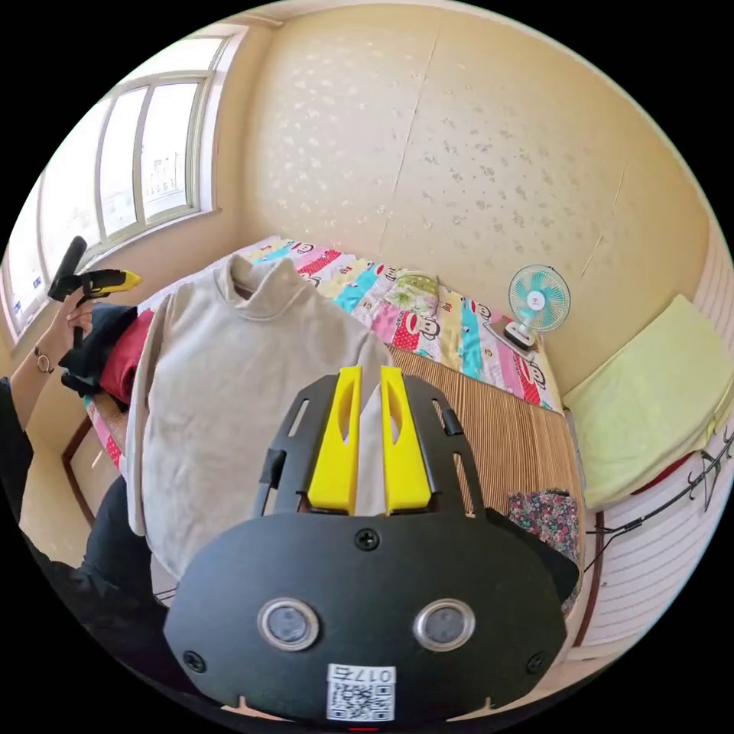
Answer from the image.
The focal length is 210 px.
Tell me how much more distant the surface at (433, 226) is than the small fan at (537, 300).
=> Around 0.217 m, I think.
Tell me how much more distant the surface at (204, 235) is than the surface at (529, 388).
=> Around 0.344 m, I think.
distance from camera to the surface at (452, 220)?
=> 1.180 m, roughly.
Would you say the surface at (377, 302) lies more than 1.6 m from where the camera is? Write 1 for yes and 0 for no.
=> 0
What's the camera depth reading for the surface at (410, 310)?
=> 1.208 m or so.
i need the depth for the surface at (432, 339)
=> Around 1.081 m.
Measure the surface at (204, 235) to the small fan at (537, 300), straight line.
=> Around 2.577 m.
